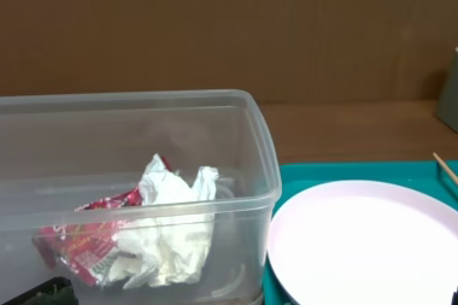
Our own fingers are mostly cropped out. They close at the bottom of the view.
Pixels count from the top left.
(1) How far do I need to slide sideways to line up with the plate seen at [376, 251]? Answer in a sentence.
Solution: Measured sideways from the fingers, the position of the plate is 9.4cm to the right.
(2) Robot self-check: advance 27cm in gripper direction; still short of the plate? True or false?
Solution: False
